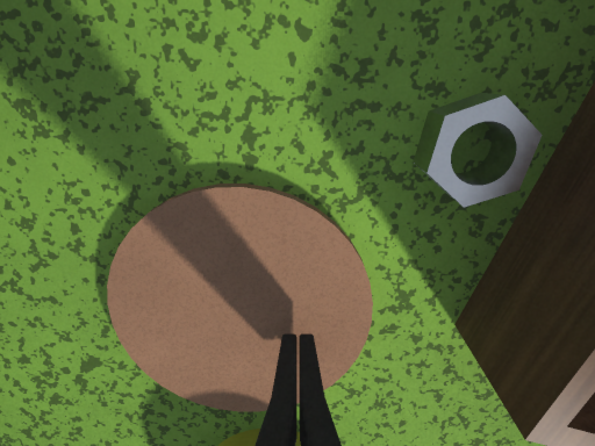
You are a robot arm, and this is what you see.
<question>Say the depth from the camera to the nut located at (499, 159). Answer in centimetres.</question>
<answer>Approximately 10.4cm.</answer>
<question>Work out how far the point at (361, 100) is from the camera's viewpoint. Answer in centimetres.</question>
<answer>Approximately 10.5cm.</answer>
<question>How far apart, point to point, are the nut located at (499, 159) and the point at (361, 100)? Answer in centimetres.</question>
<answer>Approximately 4.1cm.</answer>
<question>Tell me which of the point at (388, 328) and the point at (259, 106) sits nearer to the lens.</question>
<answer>The point at (259, 106).</answer>
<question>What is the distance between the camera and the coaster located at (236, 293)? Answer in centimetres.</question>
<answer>Approximately 12.4cm.</answer>
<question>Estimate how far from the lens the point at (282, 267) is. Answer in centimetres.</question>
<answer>Approximately 12.1cm.</answer>
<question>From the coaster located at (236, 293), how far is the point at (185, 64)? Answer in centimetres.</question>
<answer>Approximately 7.1cm.</answer>
